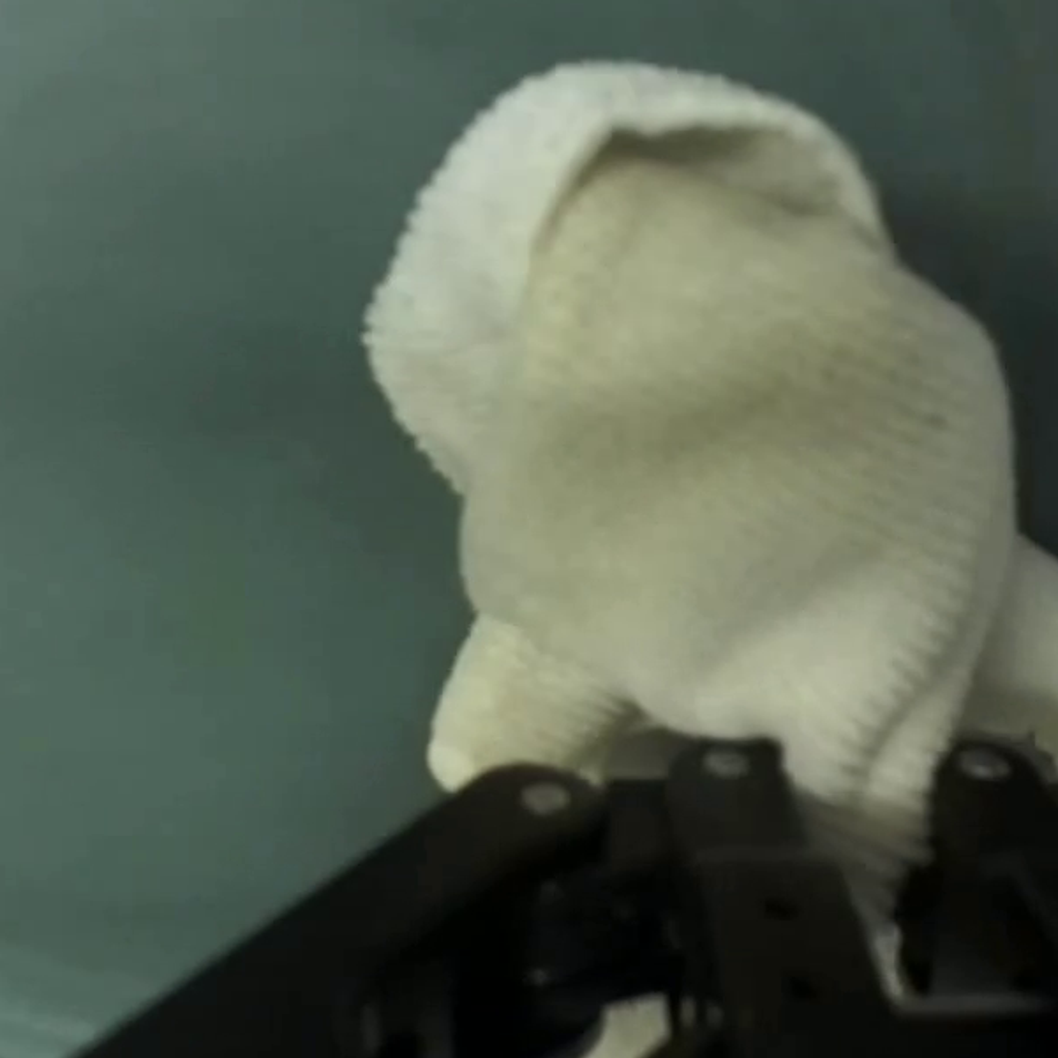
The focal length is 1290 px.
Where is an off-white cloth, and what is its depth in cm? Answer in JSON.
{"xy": [695, 395], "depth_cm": 13.2}
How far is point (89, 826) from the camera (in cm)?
19.4
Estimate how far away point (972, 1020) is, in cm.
9.5
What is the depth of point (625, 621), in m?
0.142
